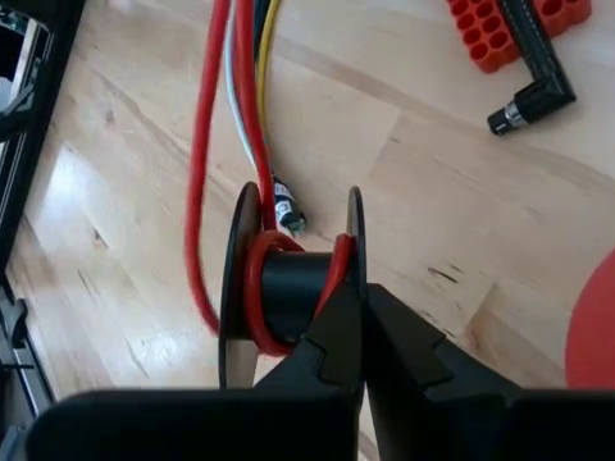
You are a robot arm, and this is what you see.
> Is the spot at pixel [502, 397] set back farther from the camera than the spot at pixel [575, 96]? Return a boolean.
false
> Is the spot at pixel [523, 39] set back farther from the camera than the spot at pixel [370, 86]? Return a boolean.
false
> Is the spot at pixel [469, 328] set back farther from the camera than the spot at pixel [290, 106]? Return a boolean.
false
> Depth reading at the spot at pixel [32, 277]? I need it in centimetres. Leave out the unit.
51.9
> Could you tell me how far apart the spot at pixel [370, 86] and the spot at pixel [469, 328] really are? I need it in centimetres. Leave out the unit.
13.3
